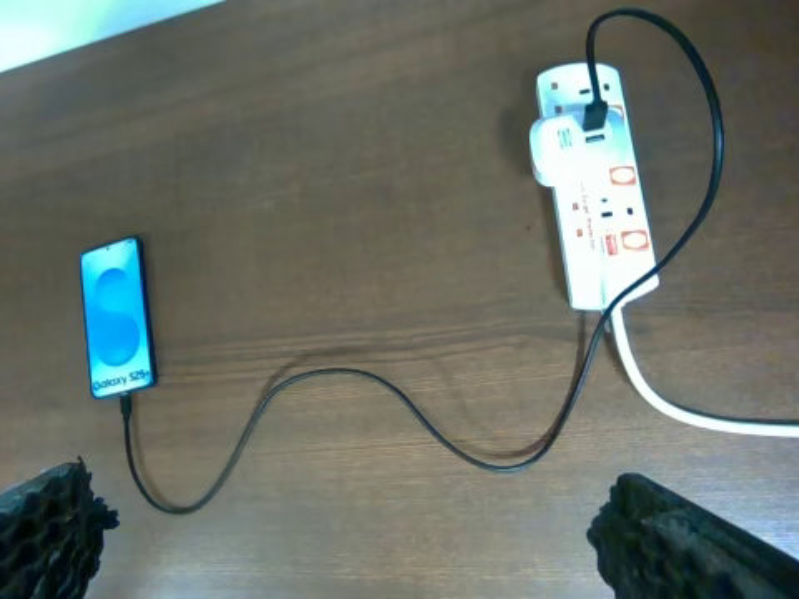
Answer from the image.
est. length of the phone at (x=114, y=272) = 0.157 m
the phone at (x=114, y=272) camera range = 0.565 m
